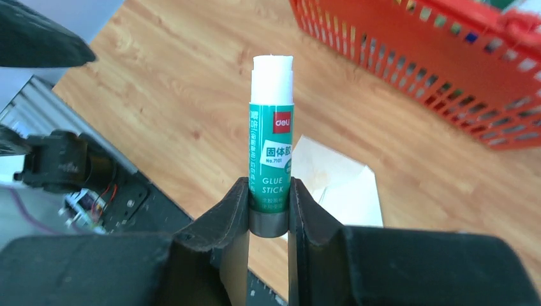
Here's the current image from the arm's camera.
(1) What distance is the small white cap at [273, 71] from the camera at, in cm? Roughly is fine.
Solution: 11 centimetres
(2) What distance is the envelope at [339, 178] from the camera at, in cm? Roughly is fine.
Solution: 43 centimetres
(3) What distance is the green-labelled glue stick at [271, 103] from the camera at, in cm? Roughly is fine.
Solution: 11 centimetres
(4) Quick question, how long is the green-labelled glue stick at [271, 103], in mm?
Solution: 77 millimetres
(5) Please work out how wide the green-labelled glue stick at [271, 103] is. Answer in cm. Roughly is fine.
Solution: 2 centimetres
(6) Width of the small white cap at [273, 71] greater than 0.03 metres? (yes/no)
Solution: No
